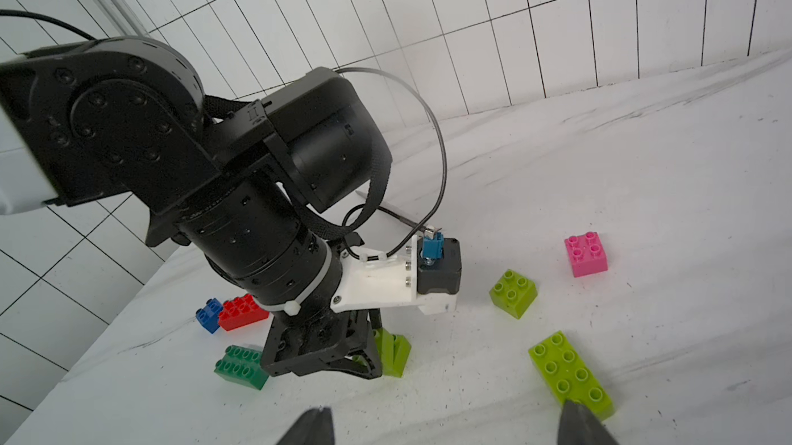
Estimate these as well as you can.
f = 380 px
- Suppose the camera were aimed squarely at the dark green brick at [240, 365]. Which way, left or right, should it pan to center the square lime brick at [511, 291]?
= right
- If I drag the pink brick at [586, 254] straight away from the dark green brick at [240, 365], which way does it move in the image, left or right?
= right
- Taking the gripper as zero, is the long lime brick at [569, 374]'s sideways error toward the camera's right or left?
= right
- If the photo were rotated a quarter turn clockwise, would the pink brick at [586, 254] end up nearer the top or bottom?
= bottom
